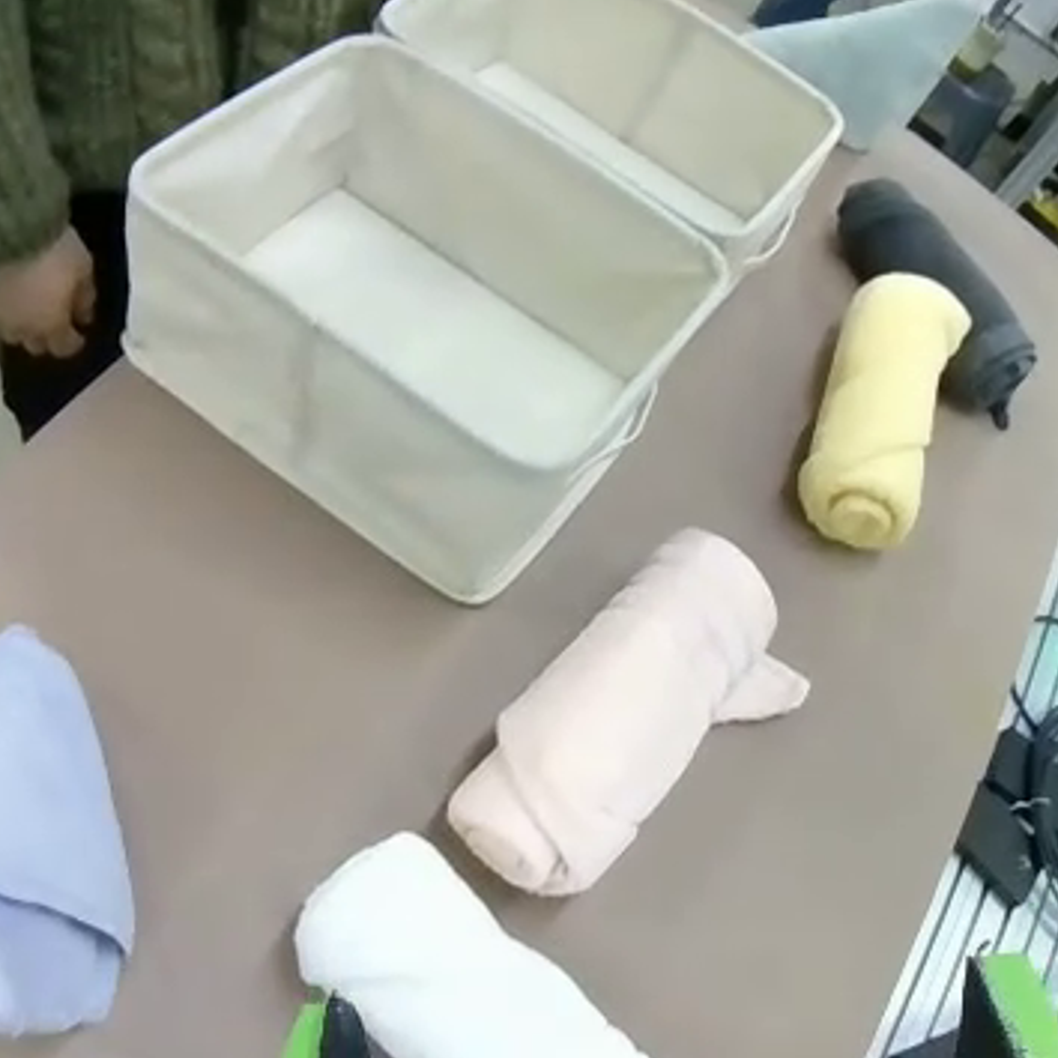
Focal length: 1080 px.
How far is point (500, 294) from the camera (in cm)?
69.5
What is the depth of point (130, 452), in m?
0.574
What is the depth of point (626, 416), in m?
0.541
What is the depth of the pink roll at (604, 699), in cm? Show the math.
Real span ≈ 8.6 cm
Opposite edges: (560, 655), (681, 775)
Span in pixels = √((681 − 560)² + (775 − 655)²) = 170 px
Depth = focal length × real span ÷ span in pixels = 1080 × 8.6 ÷ 170 = 54.6 cm
